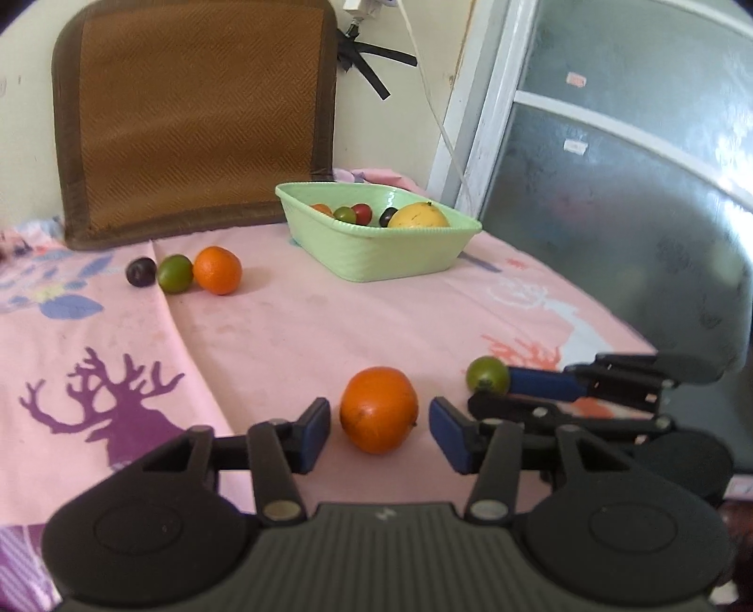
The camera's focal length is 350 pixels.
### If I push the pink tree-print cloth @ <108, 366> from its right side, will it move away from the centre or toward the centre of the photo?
Away from the centre.

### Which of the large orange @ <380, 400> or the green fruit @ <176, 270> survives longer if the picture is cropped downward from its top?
The large orange.

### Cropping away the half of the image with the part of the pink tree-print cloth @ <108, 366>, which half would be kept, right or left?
Right.

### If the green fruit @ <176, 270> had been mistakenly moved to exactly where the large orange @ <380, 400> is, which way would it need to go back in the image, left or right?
Left.

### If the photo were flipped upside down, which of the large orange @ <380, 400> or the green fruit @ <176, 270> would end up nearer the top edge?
The large orange.

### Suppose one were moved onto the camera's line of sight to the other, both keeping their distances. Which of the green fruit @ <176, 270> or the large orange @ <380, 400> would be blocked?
The green fruit.

